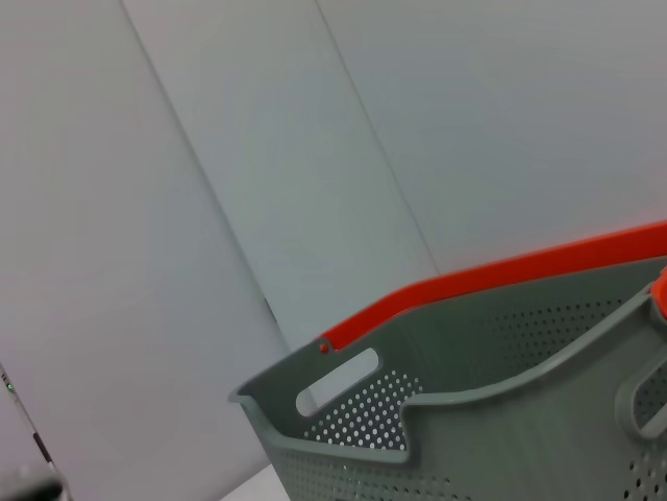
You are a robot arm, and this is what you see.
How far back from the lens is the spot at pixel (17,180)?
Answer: 0.89 metres
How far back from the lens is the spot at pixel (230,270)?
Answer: 1.01 metres
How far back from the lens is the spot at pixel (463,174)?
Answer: 0.61 metres
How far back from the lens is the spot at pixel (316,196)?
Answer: 0.81 metres
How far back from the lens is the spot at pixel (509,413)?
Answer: 0.31 metres
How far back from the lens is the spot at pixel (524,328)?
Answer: 0.60 metres
